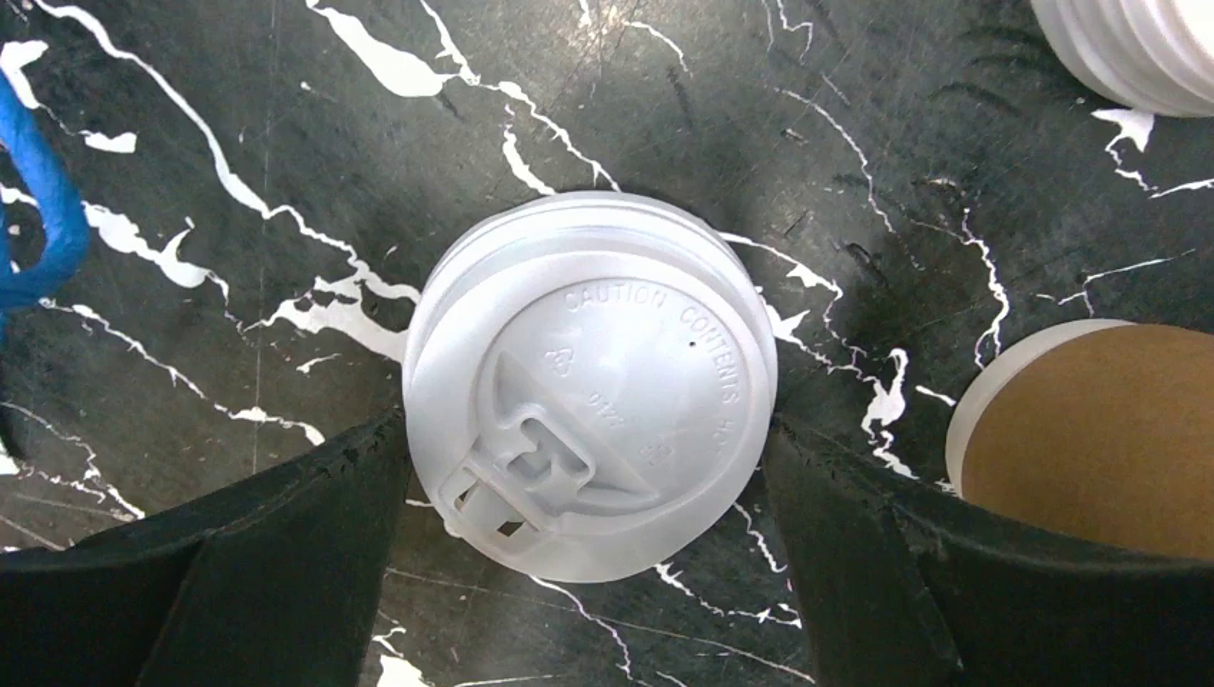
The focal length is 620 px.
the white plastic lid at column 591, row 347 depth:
12.4 cm
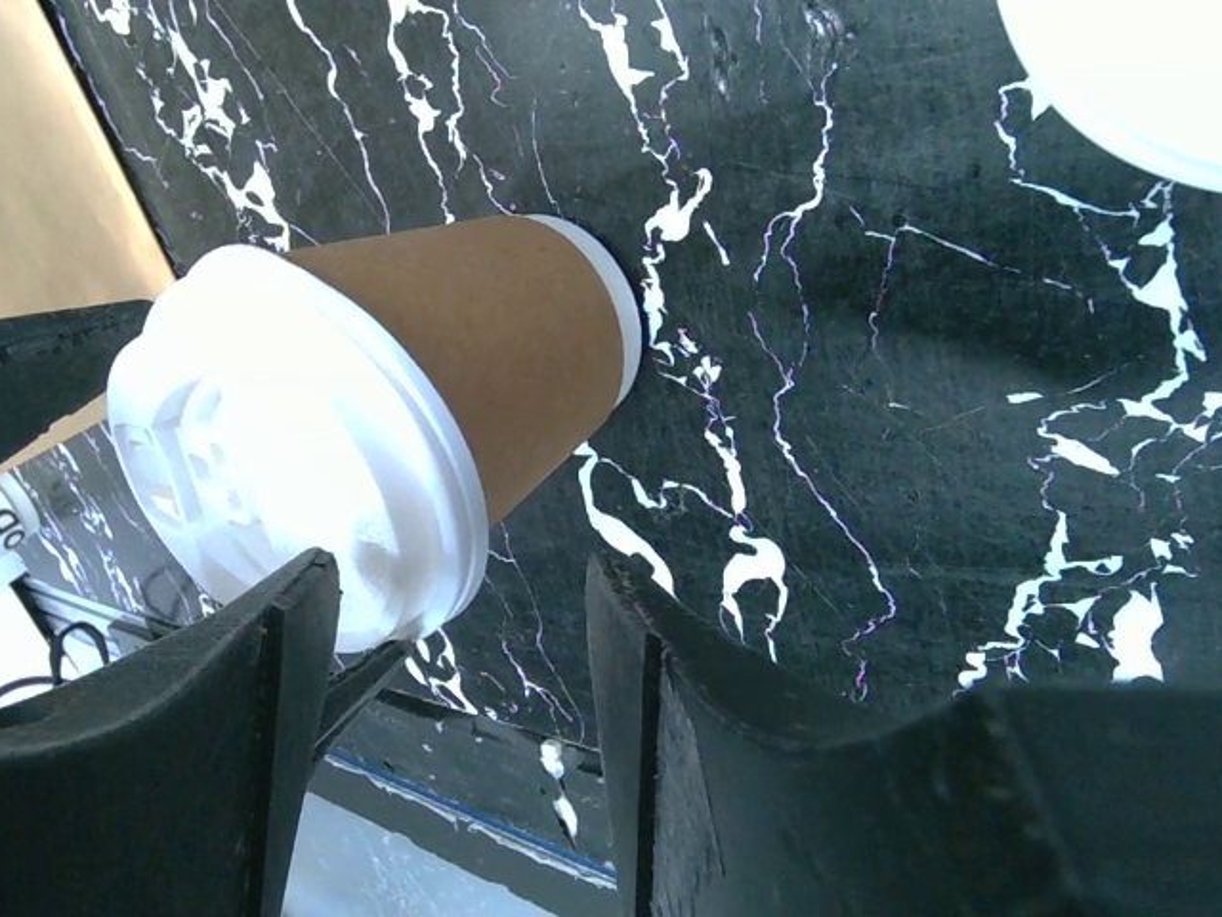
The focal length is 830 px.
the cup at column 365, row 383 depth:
14.6 cm
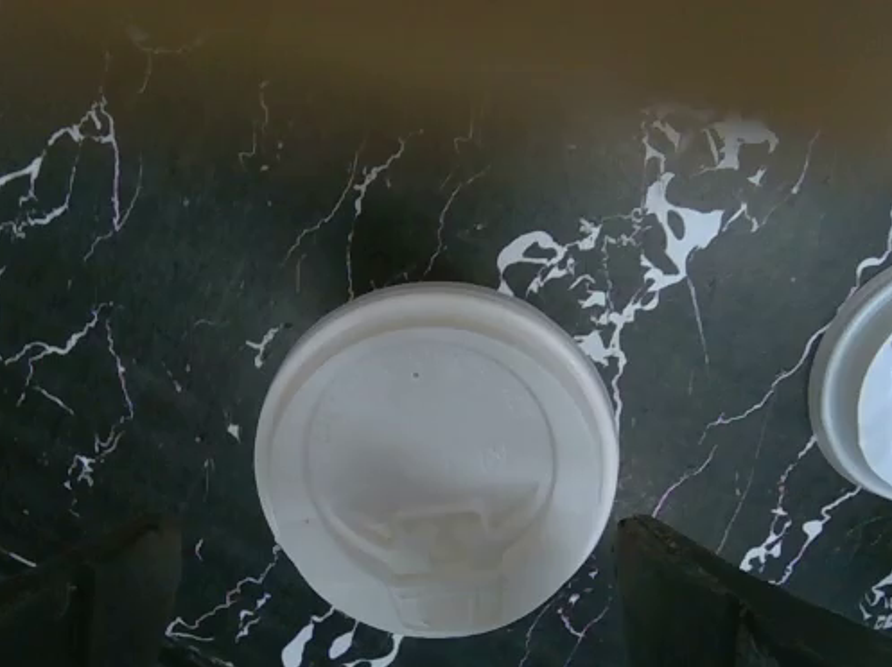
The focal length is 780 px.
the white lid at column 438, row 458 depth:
18.0 cm
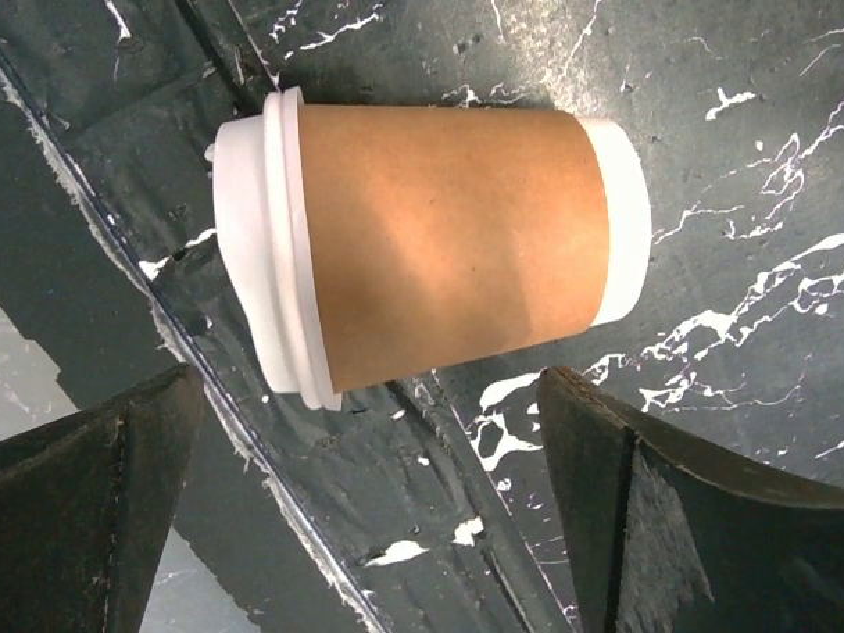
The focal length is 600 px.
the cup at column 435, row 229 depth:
14.0 cm
